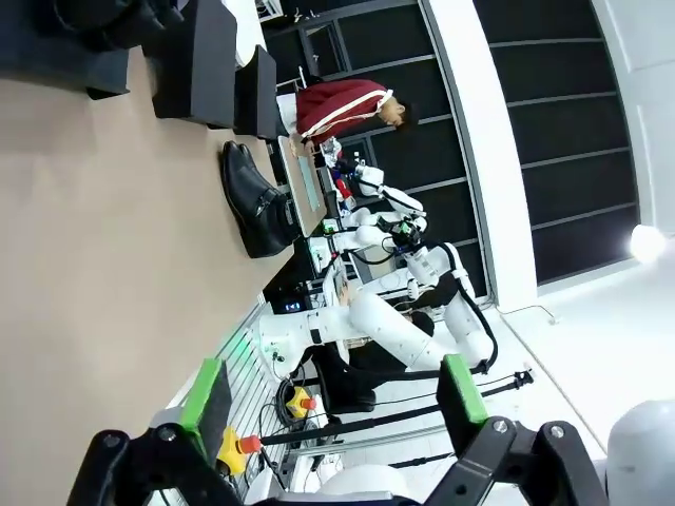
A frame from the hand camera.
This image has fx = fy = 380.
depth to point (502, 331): 3.82m.
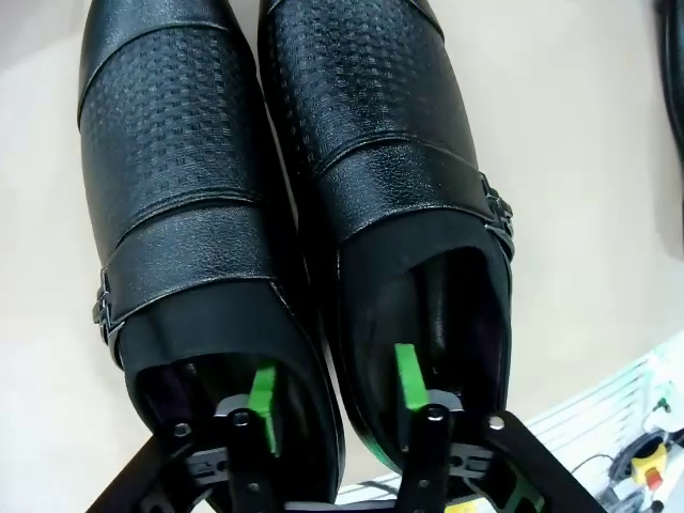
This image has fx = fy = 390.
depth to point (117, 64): 0.11m.
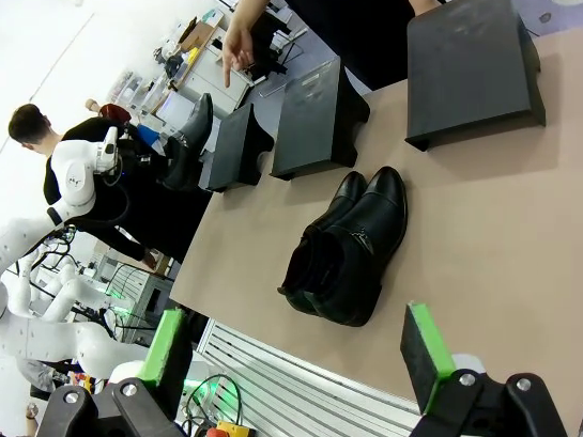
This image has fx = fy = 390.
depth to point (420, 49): 0.59m.
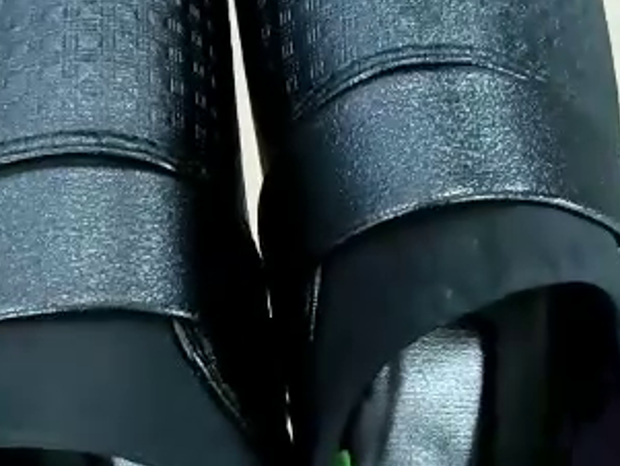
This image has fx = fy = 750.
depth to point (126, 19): 0.12m.
